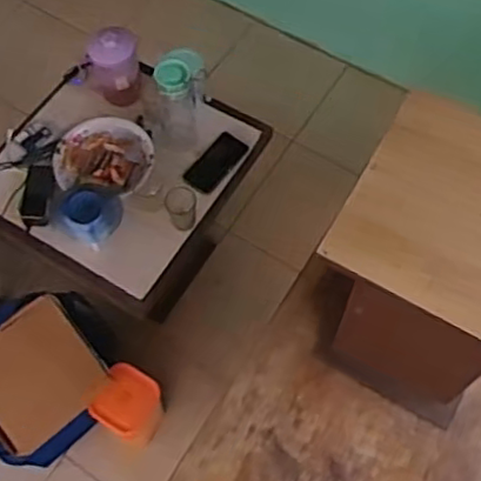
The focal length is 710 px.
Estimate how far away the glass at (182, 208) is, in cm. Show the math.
Edges: (180, 185), (180, 230)
Physical span ≈ 10.0 cm
Apparent span = 230 - 185 = 45 px
Depth = focal length × physical span / apparent span = 710 × 10.0 / 45 = 157.8 cm
